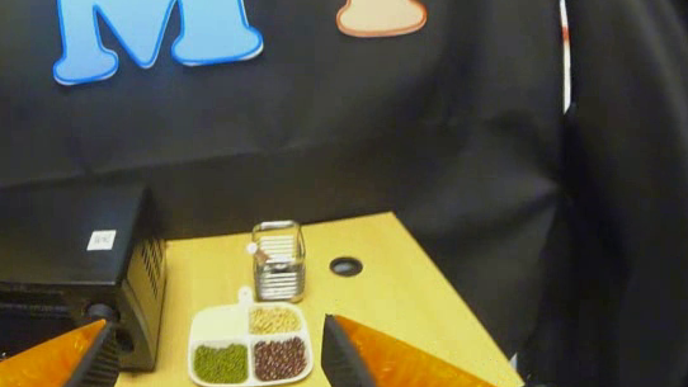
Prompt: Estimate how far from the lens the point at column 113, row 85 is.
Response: ~54.0cm

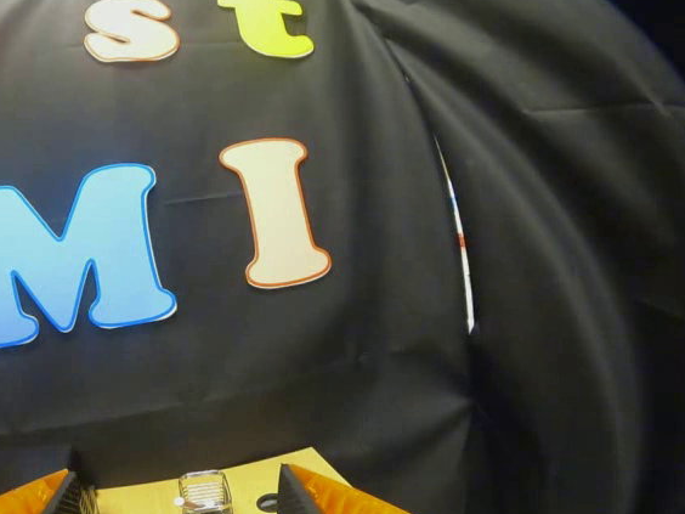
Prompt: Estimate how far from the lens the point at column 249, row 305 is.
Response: ~66.5cm

